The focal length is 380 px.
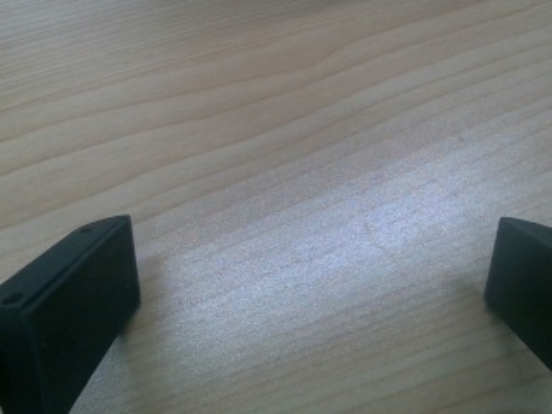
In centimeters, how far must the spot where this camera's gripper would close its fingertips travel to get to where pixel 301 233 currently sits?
0.8

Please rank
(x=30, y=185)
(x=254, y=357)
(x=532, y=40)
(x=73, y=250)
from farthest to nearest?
(x=532, y=40)
(x=30, y=185)
(x=254, y=357)
(x=73, y=250)

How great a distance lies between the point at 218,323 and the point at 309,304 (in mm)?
24

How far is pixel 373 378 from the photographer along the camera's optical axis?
9.0 centimetres

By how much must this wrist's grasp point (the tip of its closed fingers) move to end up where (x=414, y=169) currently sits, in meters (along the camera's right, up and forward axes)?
(0.033, 0.019, 0.003)

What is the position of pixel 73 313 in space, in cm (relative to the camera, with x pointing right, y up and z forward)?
(-3.5, -1.8, 6.4)

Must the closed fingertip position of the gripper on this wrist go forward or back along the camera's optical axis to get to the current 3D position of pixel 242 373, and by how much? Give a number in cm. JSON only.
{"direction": "back", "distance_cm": 2.3}

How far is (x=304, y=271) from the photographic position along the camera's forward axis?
0.102 metres

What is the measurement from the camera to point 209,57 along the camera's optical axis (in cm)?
13.9

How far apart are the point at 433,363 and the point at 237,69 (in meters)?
0.112

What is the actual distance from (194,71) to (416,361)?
0.384 feet

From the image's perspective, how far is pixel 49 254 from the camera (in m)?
0.068

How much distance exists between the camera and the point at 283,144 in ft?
0.396

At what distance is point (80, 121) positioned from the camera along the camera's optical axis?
12.6 centimetres

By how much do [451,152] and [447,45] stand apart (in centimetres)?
5.0

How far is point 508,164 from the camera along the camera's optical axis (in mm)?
117

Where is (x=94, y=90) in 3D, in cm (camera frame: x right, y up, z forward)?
(-6.4, 4.1, 13.2)

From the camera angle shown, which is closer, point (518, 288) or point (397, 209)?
point (518, 288)

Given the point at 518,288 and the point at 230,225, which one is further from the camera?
the point at 230,225

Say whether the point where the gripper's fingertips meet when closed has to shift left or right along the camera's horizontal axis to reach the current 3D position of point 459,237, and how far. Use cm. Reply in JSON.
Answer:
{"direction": "right", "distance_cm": 4.2}

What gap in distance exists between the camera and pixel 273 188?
0.113 metres

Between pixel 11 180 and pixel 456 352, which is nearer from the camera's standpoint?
pixel 456 352

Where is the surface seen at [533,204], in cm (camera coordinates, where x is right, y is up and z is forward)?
(7.7, 0.1, 11.0)

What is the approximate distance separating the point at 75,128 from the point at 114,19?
55 millimetres

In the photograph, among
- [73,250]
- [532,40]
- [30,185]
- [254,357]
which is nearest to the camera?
[73,250]

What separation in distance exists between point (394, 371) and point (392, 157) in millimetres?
63

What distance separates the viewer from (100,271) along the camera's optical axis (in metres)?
0.072
